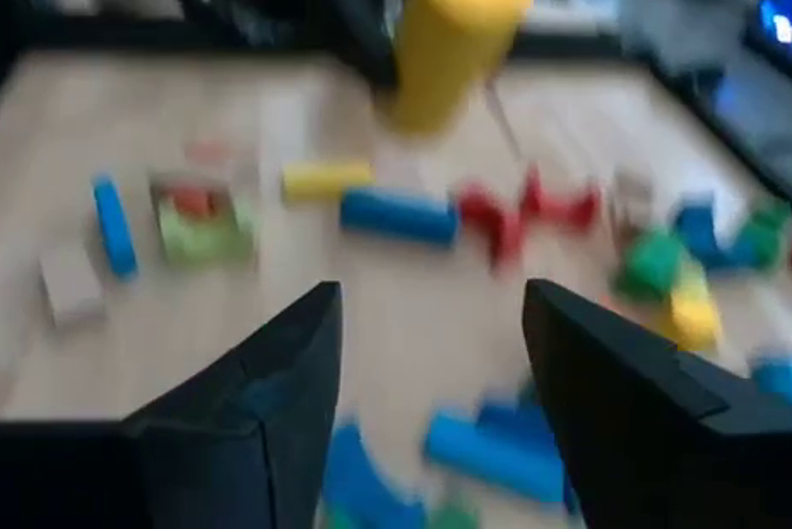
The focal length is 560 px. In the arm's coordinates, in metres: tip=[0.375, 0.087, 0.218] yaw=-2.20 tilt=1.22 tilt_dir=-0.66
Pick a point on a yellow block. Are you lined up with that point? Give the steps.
Yellow block: pixel (313, 180)
Where the gripper would land, going straight down: below the picture
Offset right in the picture: about -0.043 m
Offset up in the picture: about 0.292 m
Picture right, in the arm's axes = (cos(yaw), sin(yaw)) = (cos(-2.20), sin(-2.20)) = (-0.589, -0.808)
Picture up, in the arm's axes = (-sin(yaw), cos(yaw)) = (0.808, -0.589)
Move = offset right * picture right + offset up * picture up = -0.043 * (-0.589, -0.808) + 0.292 * (0.808, -0.589) = (0.261, -0.137) m
Target = tip + move = (0.375, 0.087) + (0.261, -0.137) = (0.636, -0.050) m
Distance to move = sqrt(0.261^2 + (-0.137)^2) = 0.295 m
Lined up (within 0.02 m)? 0.295 >= 0.02, so no
